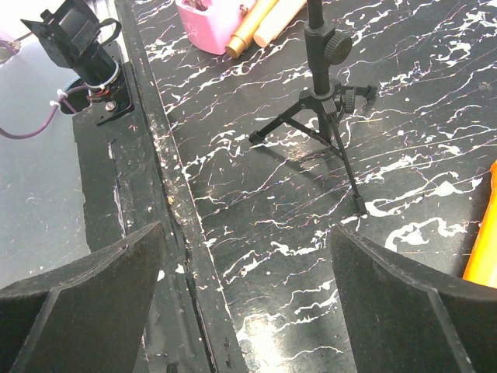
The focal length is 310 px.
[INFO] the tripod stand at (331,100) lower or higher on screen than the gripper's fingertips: Higher.
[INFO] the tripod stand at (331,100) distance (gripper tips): 177 mm.
